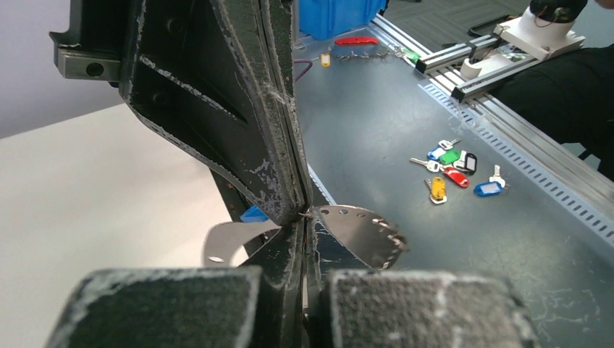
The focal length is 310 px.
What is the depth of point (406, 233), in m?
0.487
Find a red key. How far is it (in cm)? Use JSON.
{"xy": [455, 175], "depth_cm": 54.9}
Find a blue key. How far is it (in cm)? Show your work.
Pixel: (489, 188)
Edges: (474, 191), (501, 186)
Size in pixels = sqrt((501 - 474)**2 + (191 - 186)**2) = 27 px
Physical size ~ 4.9 cm
Distance = focal length * physical size / size in pixels = 310 * 4.9 / 27 = 56.3 cm
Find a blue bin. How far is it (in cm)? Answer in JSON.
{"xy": [329, 17], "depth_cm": 78.6}
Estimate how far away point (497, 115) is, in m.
0.653
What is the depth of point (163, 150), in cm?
59.7
